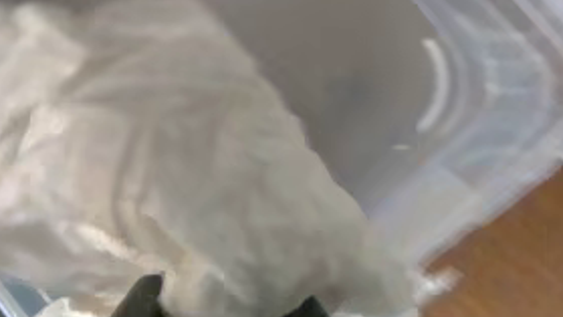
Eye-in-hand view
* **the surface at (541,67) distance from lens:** 11.2 inches
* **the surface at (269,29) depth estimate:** 11.6 inches
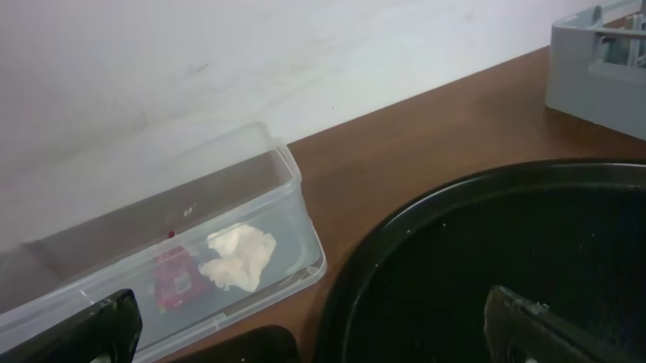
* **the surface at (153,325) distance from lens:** 12.2 inches
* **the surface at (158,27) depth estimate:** 20.2 inches
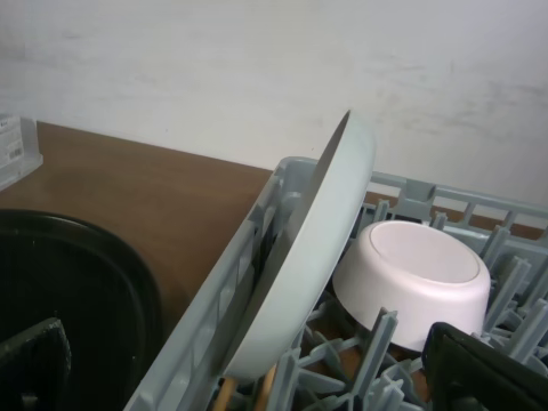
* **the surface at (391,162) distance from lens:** 23.9 inches
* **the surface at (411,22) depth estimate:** 20.5 inches
